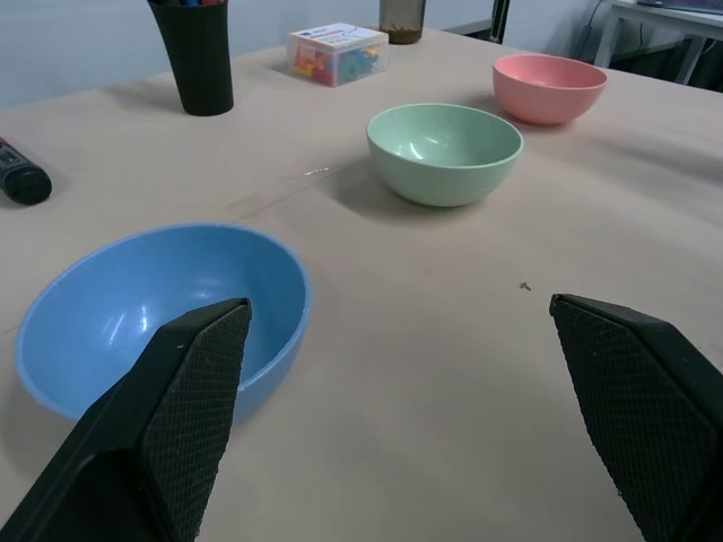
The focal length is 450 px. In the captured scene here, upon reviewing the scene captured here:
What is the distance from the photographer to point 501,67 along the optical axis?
54.4 centimetres

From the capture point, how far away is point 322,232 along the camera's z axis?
13.92 inches

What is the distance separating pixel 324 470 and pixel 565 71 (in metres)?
0.552

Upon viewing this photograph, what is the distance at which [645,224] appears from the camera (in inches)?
14.77

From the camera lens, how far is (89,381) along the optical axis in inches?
8.29

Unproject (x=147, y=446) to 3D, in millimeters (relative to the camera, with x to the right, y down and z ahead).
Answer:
(-28, 22, 57)

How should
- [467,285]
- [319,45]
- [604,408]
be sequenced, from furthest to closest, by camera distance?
[319,45]
[467,285]
[604,408]

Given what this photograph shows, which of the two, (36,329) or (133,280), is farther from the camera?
(133,280)

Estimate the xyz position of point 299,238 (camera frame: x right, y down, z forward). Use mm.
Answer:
(-48, -27, 346)

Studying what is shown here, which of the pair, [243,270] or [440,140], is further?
[440,140]

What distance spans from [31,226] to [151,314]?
18.1 cm

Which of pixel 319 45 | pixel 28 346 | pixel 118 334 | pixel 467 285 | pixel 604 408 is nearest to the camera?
pixel 604 408

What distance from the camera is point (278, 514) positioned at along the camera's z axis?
194 millimetres

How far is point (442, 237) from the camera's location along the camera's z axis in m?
0.352

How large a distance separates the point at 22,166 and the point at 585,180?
1.659ft

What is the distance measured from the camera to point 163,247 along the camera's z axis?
10.28 inches

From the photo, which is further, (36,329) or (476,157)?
(476,157)

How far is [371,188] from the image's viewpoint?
0.407 metres

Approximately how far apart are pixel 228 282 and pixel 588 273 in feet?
0.823

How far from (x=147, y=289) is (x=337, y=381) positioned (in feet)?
0.399

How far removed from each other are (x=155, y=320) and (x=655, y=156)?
50.9 centimetres

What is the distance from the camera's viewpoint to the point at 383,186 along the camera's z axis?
409mm

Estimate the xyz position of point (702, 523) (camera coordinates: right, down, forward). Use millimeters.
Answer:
(47, 35, 61)
